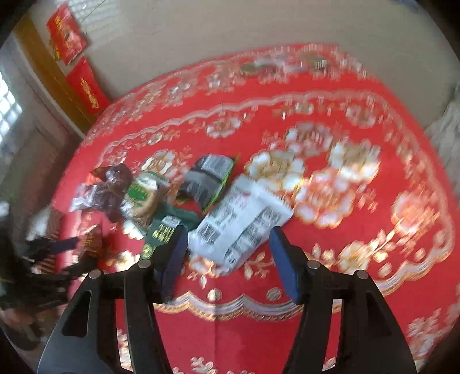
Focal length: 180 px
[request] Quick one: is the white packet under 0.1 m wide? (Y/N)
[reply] Y
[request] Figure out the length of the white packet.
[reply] 0.080 m
